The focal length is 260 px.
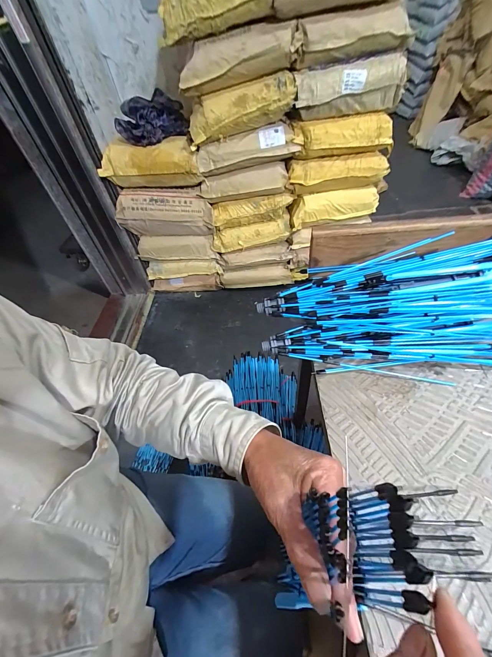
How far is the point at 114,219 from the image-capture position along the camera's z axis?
124.4cm

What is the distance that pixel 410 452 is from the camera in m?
0.276

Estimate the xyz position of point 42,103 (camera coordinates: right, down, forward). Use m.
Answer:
(-0.716, -0.790, 0.931)

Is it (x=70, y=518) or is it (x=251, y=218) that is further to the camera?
(x=251, y=218)

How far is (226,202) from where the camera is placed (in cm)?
124.7

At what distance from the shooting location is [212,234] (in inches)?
52.93

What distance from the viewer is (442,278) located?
0.314 meters

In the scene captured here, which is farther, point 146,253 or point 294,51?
point 146,253

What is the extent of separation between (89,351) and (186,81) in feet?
3.432

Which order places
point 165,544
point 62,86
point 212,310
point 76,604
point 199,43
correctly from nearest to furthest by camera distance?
point 76,604 → point 165,544 → point 199,43 → point 62,86 → point 212,310

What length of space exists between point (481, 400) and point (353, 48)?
3.986 ft

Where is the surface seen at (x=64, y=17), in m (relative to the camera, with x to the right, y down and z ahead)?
(-0.601, -1.031, 0.878)

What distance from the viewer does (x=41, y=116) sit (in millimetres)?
959

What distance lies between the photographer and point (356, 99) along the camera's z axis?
0.988m

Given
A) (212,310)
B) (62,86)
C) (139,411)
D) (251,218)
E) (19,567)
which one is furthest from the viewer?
(212,310)

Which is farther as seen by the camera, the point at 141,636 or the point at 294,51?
the point at 294,51

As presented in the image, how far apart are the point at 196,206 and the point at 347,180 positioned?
2.261 ft

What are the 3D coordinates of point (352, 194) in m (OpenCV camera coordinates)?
(0.505, -0.635, 1.261)

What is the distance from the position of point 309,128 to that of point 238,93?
0.991 feet

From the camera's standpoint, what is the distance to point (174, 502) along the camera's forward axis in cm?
44.6

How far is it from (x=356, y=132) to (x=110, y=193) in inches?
41.95

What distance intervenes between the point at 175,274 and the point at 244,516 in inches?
48.81

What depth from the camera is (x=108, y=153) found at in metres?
1.093
